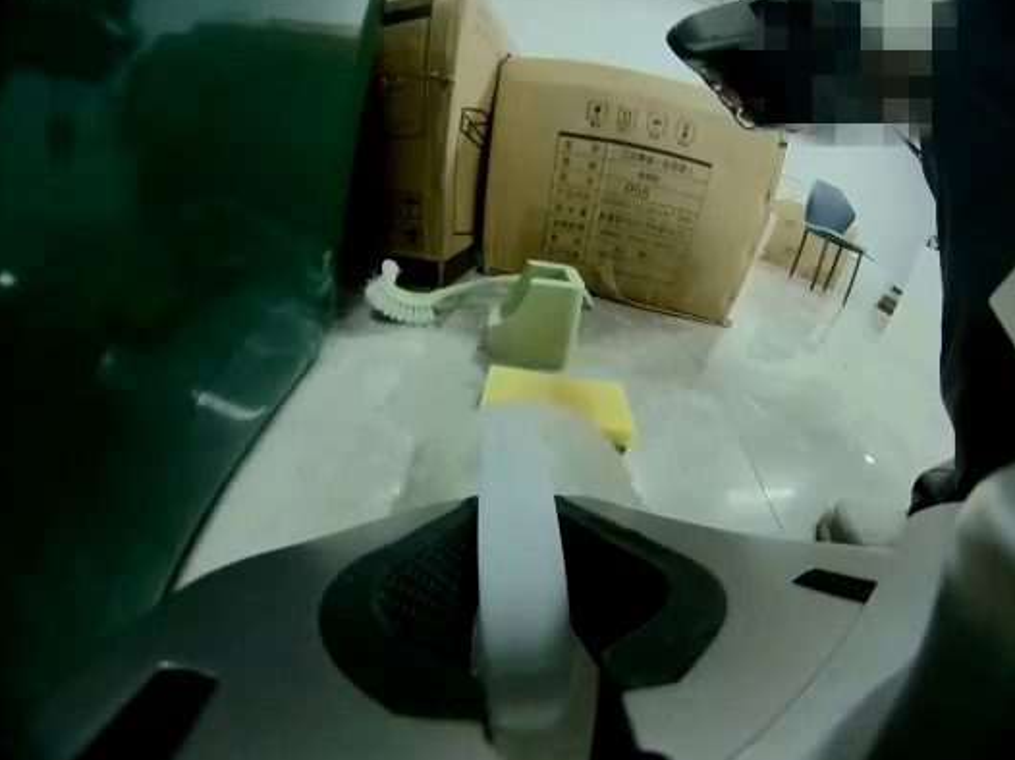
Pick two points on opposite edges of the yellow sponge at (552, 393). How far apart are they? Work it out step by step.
Physical size ≈ 15.0 cm
Edge pixels: (488, 373), (633, 420)
Apparent size = √((633 - 488)² + (420 - 373)²) = 152 px
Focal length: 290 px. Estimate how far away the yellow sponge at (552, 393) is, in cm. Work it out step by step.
Depth = focal length × physical size / apparent size = 290 × 15.0 / 152 = 28.6 cm
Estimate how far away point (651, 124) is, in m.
0.39
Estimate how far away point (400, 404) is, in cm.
29.2
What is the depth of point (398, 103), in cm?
34.5
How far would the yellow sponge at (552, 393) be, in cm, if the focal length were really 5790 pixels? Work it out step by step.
Depth = focal length × physical size / apparent size = 5790 × 15.0 / 152 = 571.4 cm
